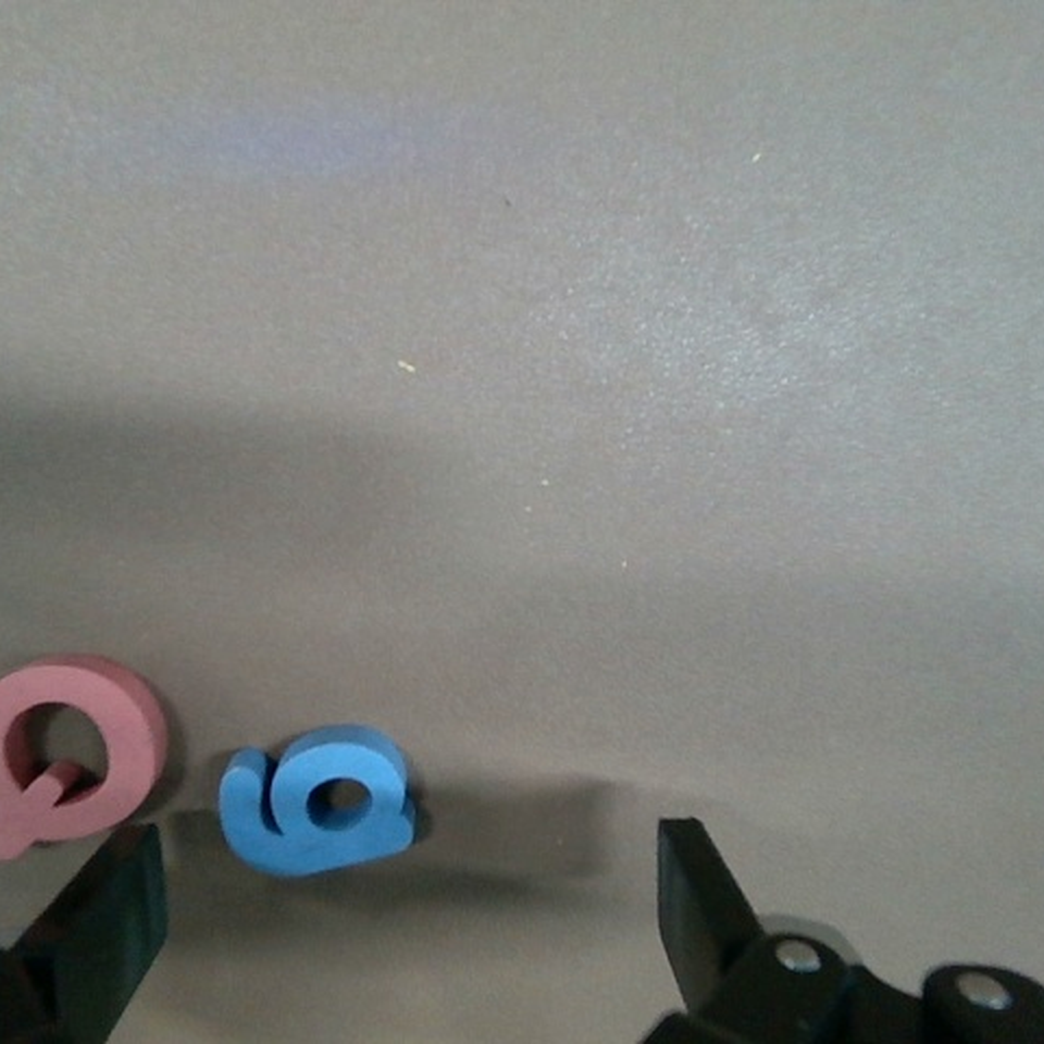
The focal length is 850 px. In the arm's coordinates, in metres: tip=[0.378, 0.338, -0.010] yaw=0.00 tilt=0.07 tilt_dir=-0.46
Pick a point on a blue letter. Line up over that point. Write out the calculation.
Blue letter: pixel (314, 803)
Spot straight below the gripper: (412, 831)
Offset right in the picture ≈ -0.018 m
Offset up in the picture ≈ 0.011 m
Picture right, in the arm's axes = (cos(yaw), sin(yaw)) = (cos(0.00), sin(0.00)) = (1.000, 0.000)
Picture up, in the arm's axes = (-sin(yaw), cos(yaw)) = (0.000, 1.000)
Move = offset right * picture right + offset up * picture up = -0.018 * (1.000, 0.000) + 0.011 * (0.000, 1.000) = (-0.018, 0.011) m
Target = tip + move = (0.378, 0.338) + (-0.018, 0.011) = (0.360, 0.349) m
Distance to move = sqrt((-0.018)^2 + 0.011^2) = 0.021 m
Lined up to begin with (within 0.02 m)? 0.021 >= 0.02, so no
